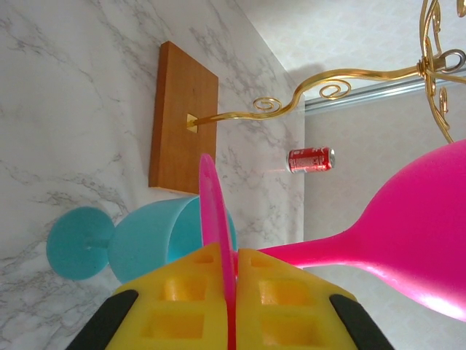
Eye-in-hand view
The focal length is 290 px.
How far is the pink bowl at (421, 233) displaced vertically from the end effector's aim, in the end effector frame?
11 mm up relative to the gripper axis.
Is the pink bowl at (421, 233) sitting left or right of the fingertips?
Right, I think.
